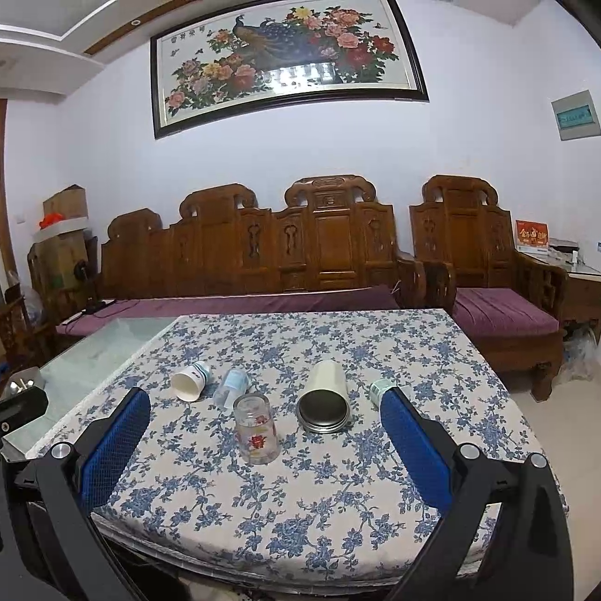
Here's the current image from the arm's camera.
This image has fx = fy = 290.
How wide is the paper cup at column 188, row 383, for grasping purposes? Roughly is fine.
Answer: 0.06m
Give the depth of the paper cup at column 188, row 383 relative to the camera. Roughly is fine.
Answer: 0.56m
